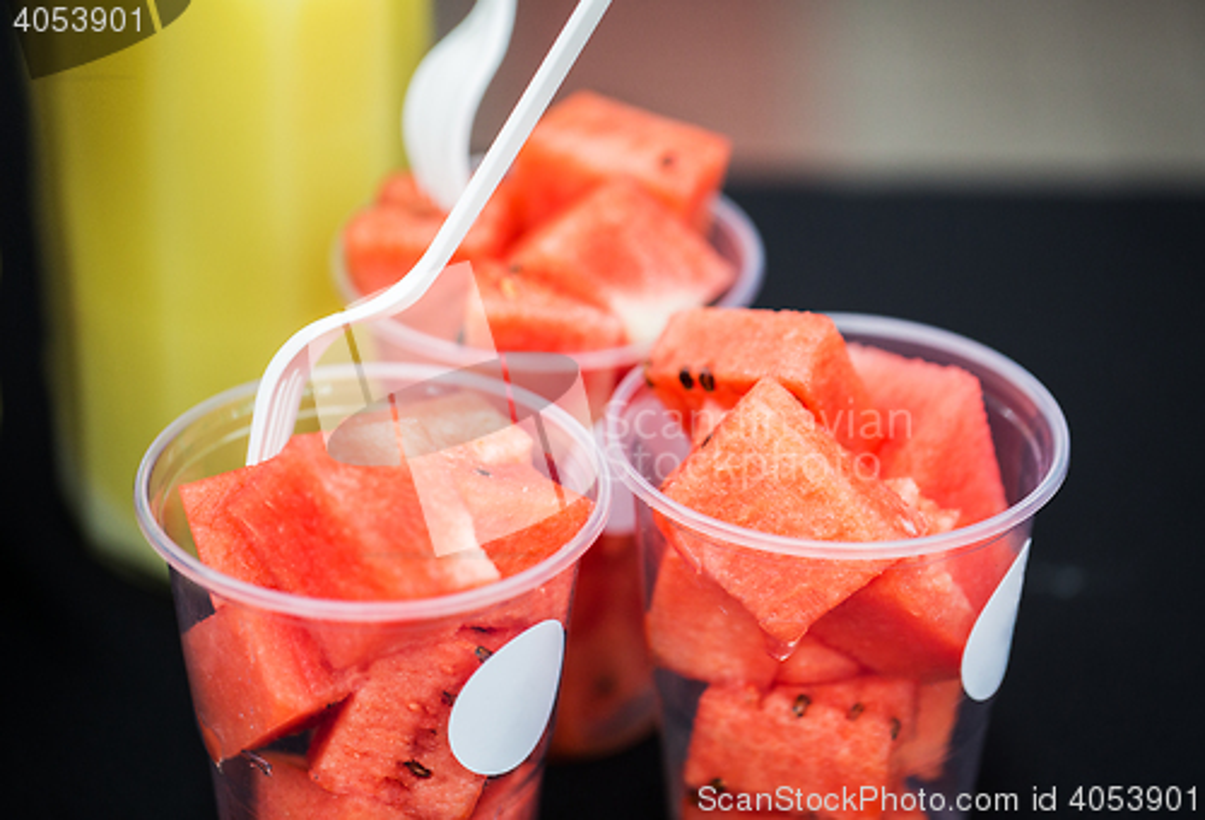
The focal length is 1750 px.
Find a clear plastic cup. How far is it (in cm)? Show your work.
Position in the image: (606, 567)
Edges: (596, 756), (716, 201)
Apparent span = √((716 - 596)² + (756 - 201)²) = 568 px
Actual span ≈ 13.7 cm
Depth = focal length · actual span / apparent span = 1750 · 13.7 / 568 = 42.2 cm
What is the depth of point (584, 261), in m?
0.415
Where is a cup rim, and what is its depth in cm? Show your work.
Position in the image: (367, 608)
Edges: (140, 522), (608, 507)
Apparent span = √((608 - 140)² + (522 - 507)²) = 468 px
Actual span ≈ 8.3 cm
Depth = focal length · actual span / apparent span = 1750 · 8.3 / 468 = 31.0 cm
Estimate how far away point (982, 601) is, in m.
0.343
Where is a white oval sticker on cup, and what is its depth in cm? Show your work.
Position in the image: (994, 635)
Edges: (974, 698), (1027, 541)
Apparent span = √((1027 - 974)² + (698 - 541)²) = 166 px
Actual span ≈ 3.3 cm
Depth = focal length · actual span / apparent span = 1750 · 3.3 / 166 = 34.8 cm
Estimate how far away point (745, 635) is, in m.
0.344
